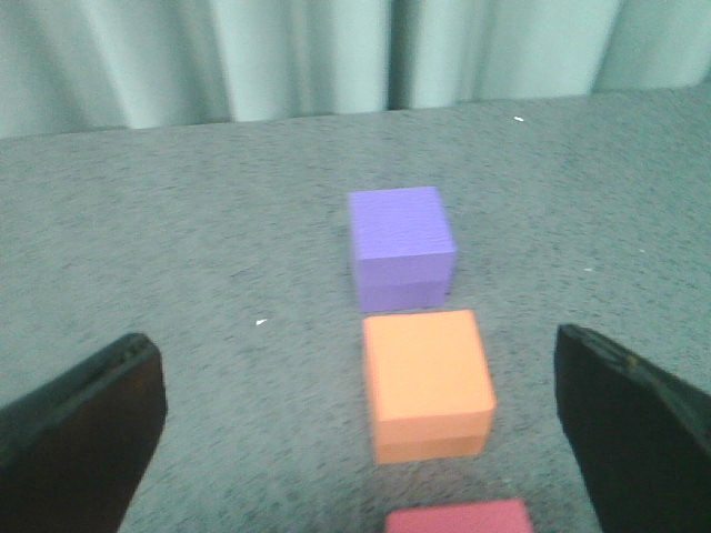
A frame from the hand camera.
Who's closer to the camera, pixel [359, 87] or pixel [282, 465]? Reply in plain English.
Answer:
It's pixel [282, 465].
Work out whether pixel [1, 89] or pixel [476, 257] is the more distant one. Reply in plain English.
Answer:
Pixel [1, 89], by depth.
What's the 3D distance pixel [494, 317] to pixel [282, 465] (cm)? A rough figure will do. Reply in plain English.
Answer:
Roughly 17 cm.
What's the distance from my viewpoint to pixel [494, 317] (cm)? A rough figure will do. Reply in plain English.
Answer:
Its depth is about 37 cm.
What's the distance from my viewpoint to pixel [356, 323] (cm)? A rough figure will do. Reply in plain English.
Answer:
36 cm.
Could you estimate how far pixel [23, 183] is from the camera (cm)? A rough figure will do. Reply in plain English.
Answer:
Estimated at 45 cm.
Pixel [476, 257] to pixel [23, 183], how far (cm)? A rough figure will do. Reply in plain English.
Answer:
I get 37 cm.
